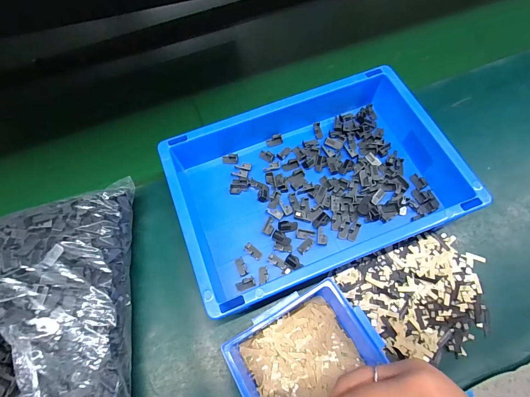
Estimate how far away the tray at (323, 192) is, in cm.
35.6
